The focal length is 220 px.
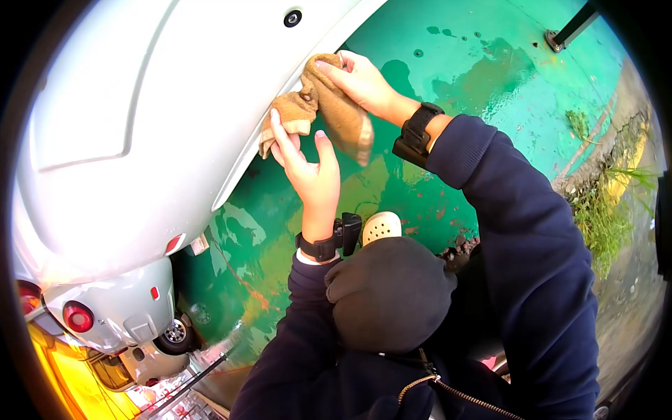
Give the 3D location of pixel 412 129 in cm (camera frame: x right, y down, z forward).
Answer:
(8.4, -9.2, 22.1)

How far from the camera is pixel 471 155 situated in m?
0.17

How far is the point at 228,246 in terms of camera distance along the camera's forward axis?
91.9 centimetres

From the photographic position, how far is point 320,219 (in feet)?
0.95

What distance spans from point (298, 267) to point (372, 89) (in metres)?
0.27

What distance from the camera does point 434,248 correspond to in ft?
1.78

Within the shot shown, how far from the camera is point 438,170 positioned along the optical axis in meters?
0.21

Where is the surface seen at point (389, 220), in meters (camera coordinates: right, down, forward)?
(0.132, 0.024, 0.527)

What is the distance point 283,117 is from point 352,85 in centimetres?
9.1

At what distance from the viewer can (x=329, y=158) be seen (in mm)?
261

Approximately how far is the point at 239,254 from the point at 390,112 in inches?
34.71

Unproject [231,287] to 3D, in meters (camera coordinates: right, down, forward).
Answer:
(-0.584, 0.415, 1.045)

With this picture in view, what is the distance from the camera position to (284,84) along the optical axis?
23.4 centimetres

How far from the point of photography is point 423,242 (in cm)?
54.9

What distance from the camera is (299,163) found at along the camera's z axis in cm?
25.1

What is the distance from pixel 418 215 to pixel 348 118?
0.38m

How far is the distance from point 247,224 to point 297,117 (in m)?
0.69

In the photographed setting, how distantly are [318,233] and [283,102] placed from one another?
0.593 feet
